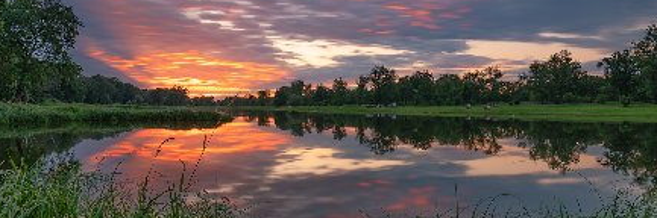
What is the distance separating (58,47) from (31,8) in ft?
19.5

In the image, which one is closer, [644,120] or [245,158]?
[245,158]

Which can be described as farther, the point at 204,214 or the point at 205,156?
the point at 205,156

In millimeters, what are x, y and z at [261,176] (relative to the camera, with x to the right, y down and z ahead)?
(-2332, 2351, 18991)

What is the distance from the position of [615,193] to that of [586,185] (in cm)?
162

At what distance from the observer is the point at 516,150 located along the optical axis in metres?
29.7

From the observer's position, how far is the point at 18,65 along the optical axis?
62.3 m

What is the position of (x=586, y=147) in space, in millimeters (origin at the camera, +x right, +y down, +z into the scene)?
(14207, 2134, 30986)

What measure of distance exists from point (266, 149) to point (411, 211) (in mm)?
17870

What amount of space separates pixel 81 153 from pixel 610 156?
24503 mm

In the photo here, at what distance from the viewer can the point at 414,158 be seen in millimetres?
25510

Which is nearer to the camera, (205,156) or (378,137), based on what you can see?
(205,156)

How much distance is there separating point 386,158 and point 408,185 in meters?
8.28

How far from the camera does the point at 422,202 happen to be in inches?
570

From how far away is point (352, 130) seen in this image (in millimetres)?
49527

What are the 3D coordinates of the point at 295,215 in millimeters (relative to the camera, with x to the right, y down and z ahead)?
(-780, 2479, 12686)

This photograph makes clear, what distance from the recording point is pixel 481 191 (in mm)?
16576

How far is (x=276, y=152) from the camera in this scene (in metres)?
28.5

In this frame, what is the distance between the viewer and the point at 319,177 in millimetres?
19027

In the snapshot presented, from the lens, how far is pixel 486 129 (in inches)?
1958

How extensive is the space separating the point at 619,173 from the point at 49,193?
774 inches

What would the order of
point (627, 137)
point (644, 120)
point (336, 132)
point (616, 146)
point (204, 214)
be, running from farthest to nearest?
point (644, 120) > point (336, 132) > point (627, 137) > point (616, 146) > point (204, 214)

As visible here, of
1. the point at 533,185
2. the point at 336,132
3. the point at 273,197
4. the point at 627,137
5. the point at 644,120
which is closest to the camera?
the point at 273,197
